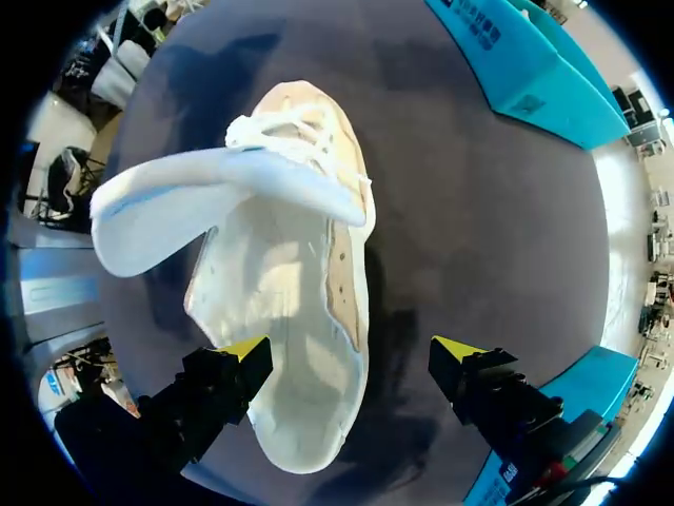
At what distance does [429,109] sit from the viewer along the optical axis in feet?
0.647

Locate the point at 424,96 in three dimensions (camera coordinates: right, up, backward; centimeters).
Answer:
(8.5, 18.9, -19.7)

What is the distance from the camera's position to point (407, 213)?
198 millimetres

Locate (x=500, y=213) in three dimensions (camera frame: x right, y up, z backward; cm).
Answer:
(16.4, 5.0, -20.1)

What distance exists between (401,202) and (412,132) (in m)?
0.081

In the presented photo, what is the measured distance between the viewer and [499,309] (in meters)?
0.203

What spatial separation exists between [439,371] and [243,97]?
0.319m

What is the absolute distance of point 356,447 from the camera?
0.658 ft

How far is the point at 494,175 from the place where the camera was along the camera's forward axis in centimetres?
20.1

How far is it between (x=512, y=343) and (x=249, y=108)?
1.369 feet

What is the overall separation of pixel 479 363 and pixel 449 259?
14.5 centimetres

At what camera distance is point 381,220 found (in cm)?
19.7

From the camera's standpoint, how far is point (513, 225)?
0.202m

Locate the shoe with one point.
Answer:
[306, 306]

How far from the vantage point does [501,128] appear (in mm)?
200
